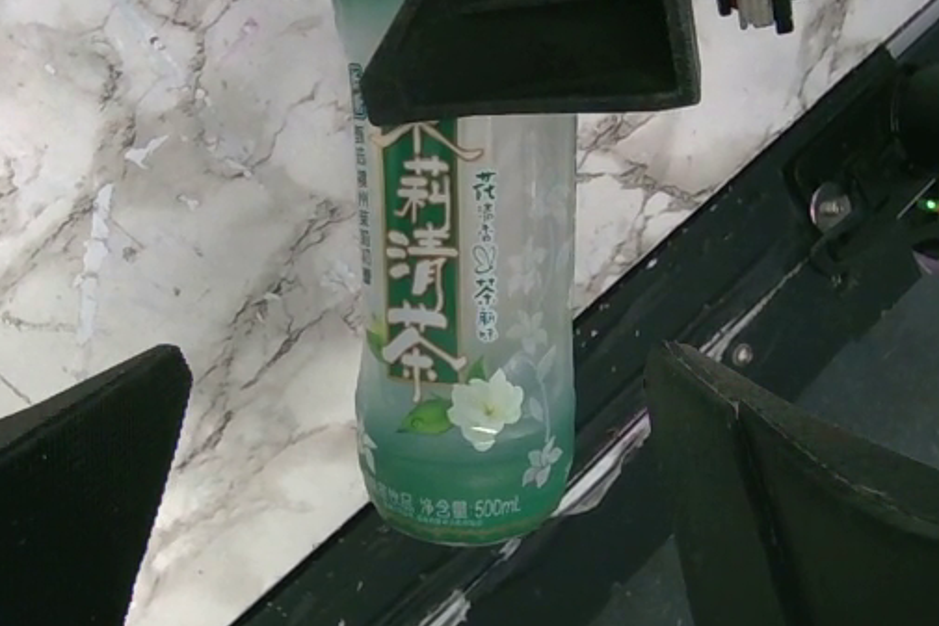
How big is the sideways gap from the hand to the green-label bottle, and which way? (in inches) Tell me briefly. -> Best guess: 0.4 inches to the right.
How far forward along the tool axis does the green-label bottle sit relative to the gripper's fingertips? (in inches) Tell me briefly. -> Estimated 2.4 inches.
